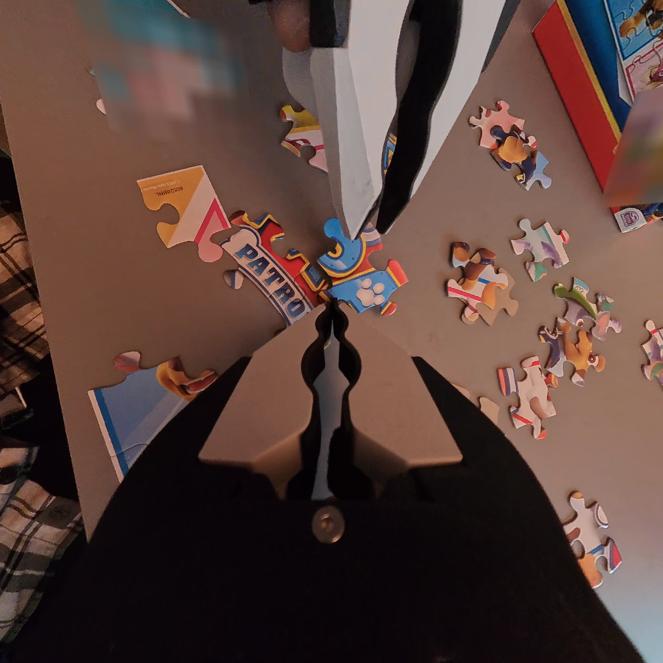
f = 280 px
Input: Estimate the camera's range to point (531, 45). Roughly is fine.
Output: 22 cm.
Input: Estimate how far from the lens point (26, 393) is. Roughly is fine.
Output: 21 cm.
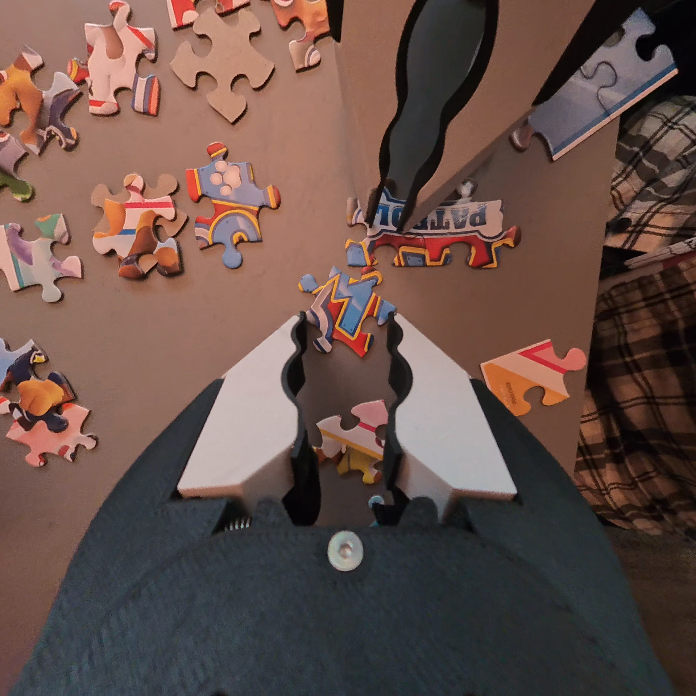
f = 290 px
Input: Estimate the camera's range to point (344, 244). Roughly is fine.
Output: 15 cm.
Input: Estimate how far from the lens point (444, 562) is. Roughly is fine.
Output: 5 cm.
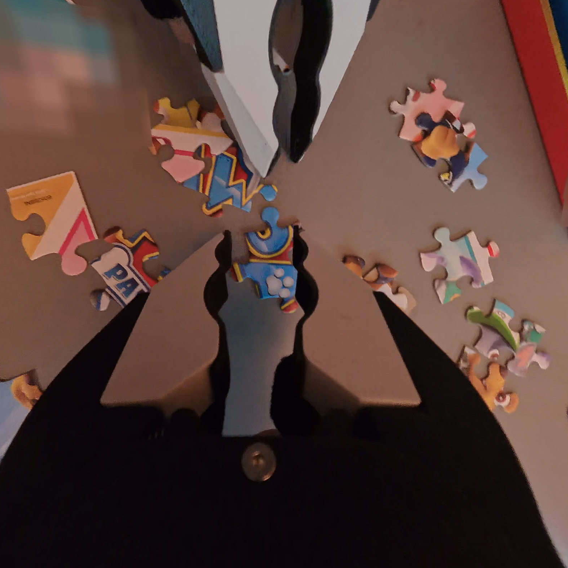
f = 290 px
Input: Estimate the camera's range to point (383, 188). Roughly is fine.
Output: 17 cm.
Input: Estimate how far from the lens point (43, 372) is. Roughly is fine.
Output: 14 cm.
